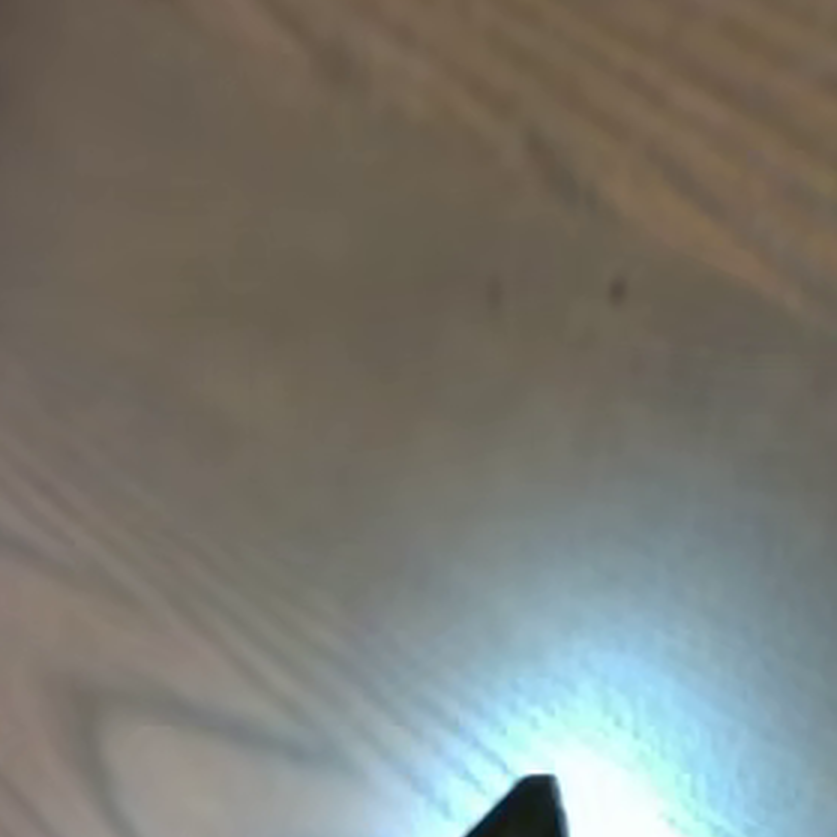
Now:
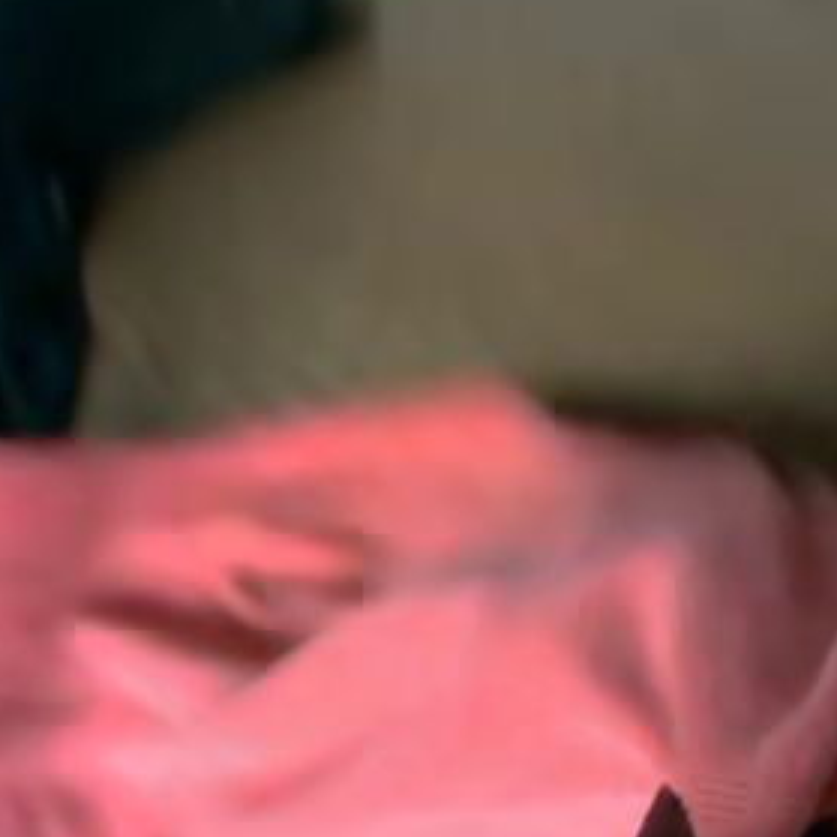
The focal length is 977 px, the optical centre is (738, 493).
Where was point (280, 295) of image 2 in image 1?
out of view
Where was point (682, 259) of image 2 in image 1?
out of view
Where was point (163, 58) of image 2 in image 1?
out of view
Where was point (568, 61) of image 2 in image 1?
out of view
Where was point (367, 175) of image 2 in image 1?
out of view
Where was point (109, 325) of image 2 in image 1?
out of view
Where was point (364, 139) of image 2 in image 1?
out of view
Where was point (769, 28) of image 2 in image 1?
out of view
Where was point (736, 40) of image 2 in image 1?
out of view
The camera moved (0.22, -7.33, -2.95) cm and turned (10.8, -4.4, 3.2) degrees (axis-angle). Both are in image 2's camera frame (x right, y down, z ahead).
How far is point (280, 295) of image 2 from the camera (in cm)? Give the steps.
Match in image 1: out of view, so can't triangulate
Depth ≈ 40.9 cm
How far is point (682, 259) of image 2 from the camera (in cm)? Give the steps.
Match in image 1: out of view, so can't triangulate
Depth ≈ 34.9 cm
